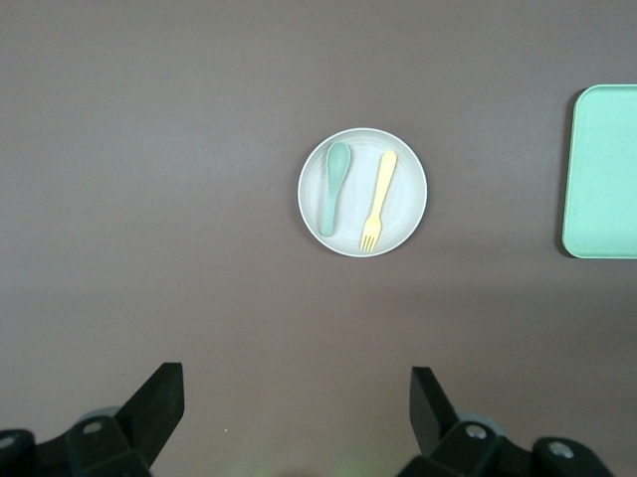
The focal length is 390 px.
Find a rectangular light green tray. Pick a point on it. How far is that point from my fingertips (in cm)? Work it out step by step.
Where the fingertips would meet: pixel (297, 388), depth ≈ 16.4 cm
Rectangular light green tray: pixel (603, 171), depth ≈ 59.7 cm
Forward = object depth − fingertip depth = 59.7 − 16.4 = 43.3 cm
Right of the fingertips ≈ 45.1 cm
Down from the fingertips ≈ -17.4 cm
Distance = √(forward² + right² + down²) = √(43.3² + 45.1² + (-17.4)²) = 64.9 cm
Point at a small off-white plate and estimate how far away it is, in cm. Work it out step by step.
Position in the image: (362, 192)
Edge pixels: (298, 193), (427, 193)
Span in pixels = 427 − 298 = 129 px
True span ≈ 20.5 cm
Distance from the camera = focal length × true span ÷ span in pixels = 390 × 20.5 ÷ 129 = 62.0 cm
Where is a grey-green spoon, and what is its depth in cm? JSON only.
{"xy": [333, 187], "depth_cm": 61.4}
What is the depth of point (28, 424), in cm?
69.9
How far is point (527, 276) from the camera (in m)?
0.630
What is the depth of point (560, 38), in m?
0.582
